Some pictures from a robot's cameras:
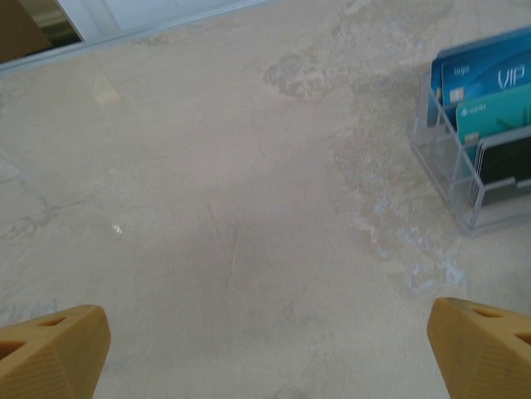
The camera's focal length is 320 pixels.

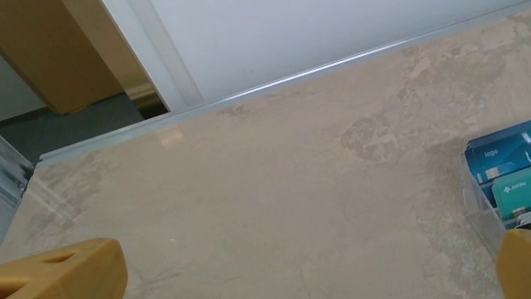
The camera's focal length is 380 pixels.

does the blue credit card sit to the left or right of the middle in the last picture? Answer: right
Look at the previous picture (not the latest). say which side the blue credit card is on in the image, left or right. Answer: right
